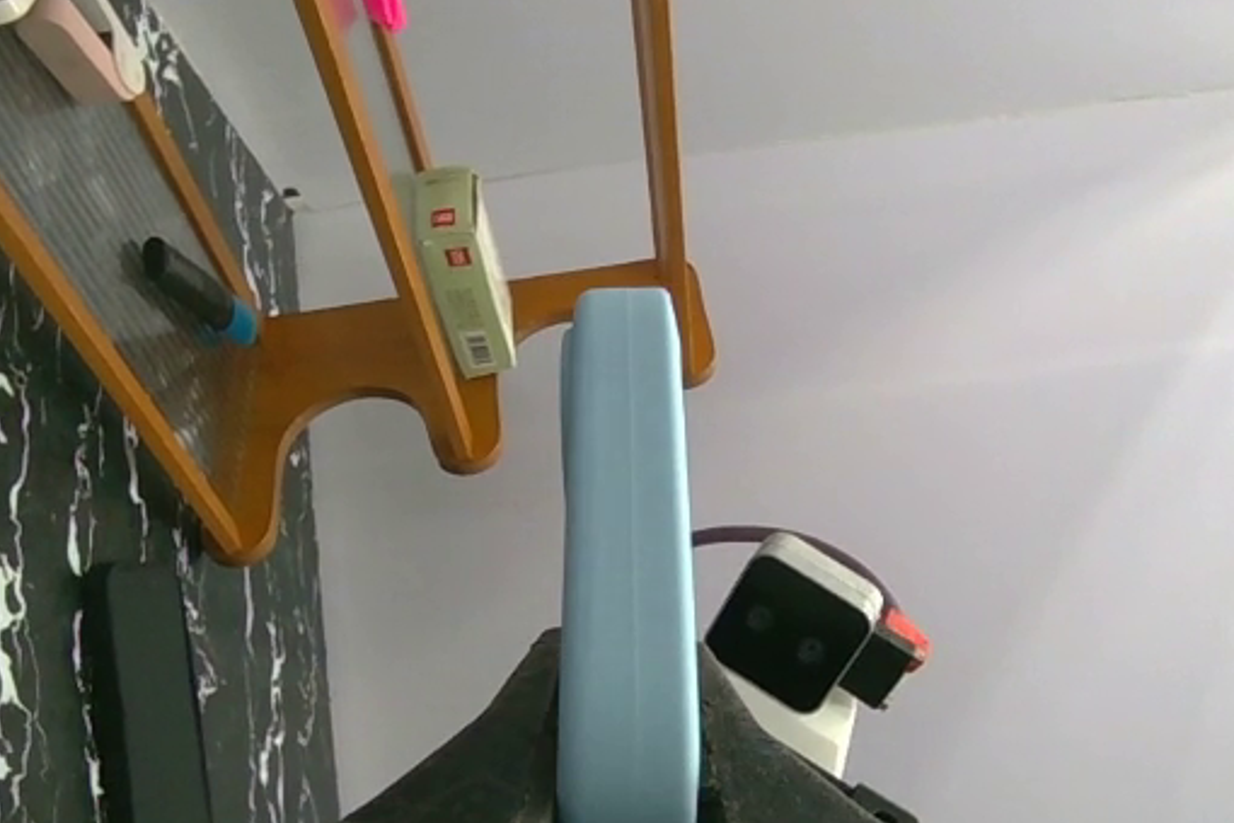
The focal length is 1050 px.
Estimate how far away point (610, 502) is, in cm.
10.6
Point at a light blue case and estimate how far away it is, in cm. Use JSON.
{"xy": [630, 635], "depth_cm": 9.8}
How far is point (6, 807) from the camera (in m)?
0.383
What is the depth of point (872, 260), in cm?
89.6
